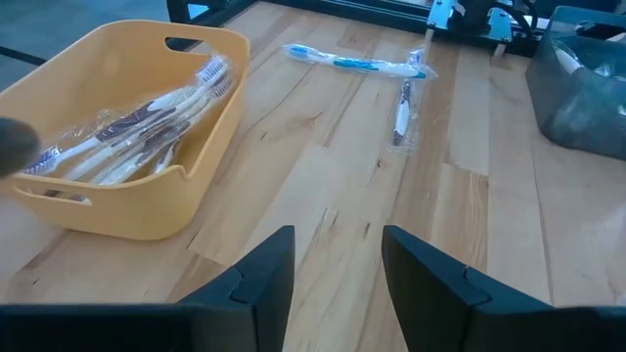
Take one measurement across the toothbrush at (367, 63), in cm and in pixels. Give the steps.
Physical size: about 19.5 cm
Opposite edges: (285, 49), (426, 74)
Size in pixels = sqrt((426 - 285)^2 + (74 - 49)^2) = 143 px
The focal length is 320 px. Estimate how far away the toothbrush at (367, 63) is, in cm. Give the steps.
Depth = focal length * physical size / size in pixels = 320 * 19.5 / 143 = 43.6 cm
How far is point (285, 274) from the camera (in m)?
0.082
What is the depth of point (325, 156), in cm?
31.0
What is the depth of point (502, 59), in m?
0.470
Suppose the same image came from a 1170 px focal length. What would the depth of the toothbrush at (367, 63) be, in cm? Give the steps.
Depth = focal length * physical size / size in pixels = 1170 * 19.5 / 143 = 159.5 cm
